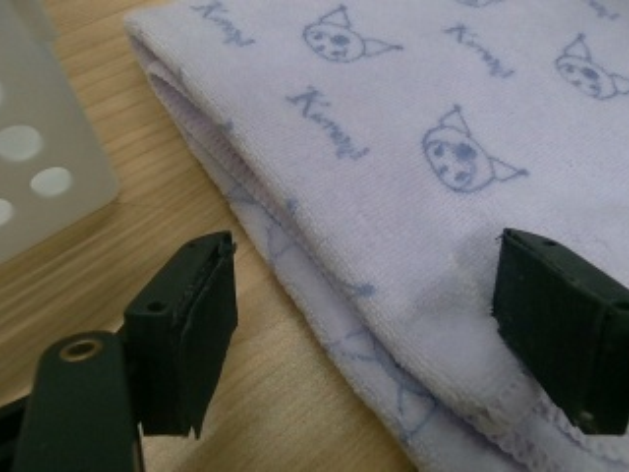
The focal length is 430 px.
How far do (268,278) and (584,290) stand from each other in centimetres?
7.9

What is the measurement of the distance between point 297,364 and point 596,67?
0.428 ft

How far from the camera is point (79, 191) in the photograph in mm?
115

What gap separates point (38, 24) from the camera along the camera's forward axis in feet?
0.259

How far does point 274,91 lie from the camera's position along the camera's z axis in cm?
11.4

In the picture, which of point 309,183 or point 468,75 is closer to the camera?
point 309,183

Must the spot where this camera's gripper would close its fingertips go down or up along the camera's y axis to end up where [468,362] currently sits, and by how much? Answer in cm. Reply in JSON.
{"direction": "down", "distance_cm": 1.9}

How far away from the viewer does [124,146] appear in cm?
14.1

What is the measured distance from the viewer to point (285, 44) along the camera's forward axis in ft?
0.413

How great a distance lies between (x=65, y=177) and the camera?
10.9 centimetres

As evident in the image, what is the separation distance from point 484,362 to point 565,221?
47 millimetres

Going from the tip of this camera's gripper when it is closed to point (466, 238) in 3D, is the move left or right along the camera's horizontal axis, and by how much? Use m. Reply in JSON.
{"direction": "right", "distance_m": 0.024}

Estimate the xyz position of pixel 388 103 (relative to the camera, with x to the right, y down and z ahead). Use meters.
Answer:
(0.020, -0.036, 0.116)

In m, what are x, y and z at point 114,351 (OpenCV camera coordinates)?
(-0.030, 0.017, 0.063)

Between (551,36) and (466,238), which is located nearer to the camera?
(466,238)

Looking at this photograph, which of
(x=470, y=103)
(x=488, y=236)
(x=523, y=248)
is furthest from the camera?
(x=470, y=103)

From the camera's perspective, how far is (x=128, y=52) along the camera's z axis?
16.1cm

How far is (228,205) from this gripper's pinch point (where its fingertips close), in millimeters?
45

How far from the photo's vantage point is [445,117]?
11.7cm

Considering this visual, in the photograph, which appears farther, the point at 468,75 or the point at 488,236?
the point at 468,75

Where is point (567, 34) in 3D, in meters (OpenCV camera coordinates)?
(0.085, -0.068, 0.141)

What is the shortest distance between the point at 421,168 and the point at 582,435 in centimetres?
6.6

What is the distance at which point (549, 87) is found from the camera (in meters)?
0.128

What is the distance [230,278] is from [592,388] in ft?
0.224

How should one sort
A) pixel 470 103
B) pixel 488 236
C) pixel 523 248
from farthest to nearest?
1. pixel 470 103
2. pixel 488 236
3. pixel 523 248

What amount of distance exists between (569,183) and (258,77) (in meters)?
0.089

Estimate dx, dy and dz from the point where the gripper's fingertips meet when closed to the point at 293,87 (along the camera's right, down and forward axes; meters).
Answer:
(-0.017, -0.048, 0.002)
